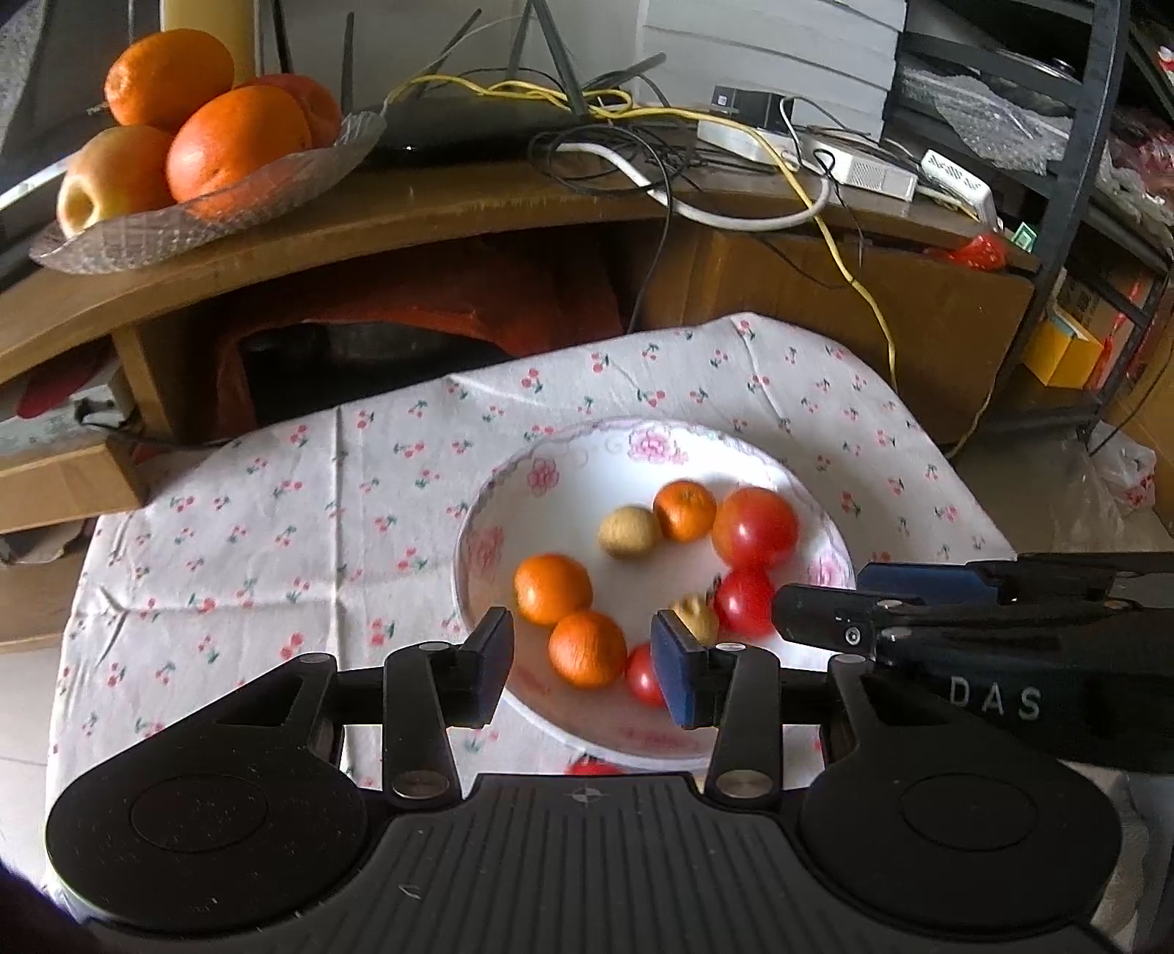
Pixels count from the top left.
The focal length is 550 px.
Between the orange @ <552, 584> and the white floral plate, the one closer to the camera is the orange.
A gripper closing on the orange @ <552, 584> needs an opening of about 32 millimeters.
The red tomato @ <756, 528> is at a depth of 241 millimeters.
